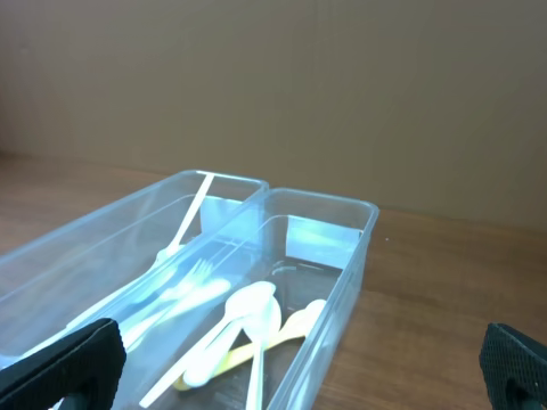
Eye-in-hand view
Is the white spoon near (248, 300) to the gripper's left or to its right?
Left.
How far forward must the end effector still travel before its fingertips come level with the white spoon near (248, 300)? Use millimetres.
About 228 mm.
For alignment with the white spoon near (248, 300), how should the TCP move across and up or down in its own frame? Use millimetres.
55 mm left and 172 mm down.
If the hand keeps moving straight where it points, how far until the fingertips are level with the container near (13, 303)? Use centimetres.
About 19.2 cm.
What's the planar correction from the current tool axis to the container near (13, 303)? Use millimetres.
264 mm left and 150 mm down.
